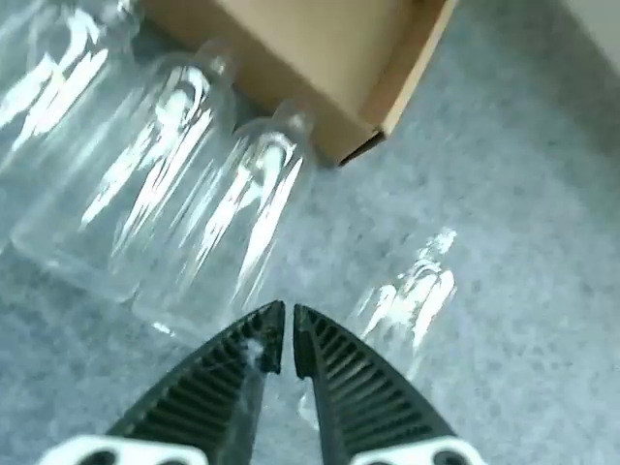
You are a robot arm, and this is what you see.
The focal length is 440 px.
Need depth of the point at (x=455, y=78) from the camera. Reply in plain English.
Approximately 291 mm.
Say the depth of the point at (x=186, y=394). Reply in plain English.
The depth is 89 mm.
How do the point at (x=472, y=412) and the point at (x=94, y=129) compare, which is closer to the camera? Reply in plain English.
I'd say the point at (x=94, y=129).
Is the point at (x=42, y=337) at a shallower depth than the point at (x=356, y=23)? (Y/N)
Y
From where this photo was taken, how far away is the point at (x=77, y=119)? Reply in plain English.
The point at (x=77, y=119) sits about 177 mm away.
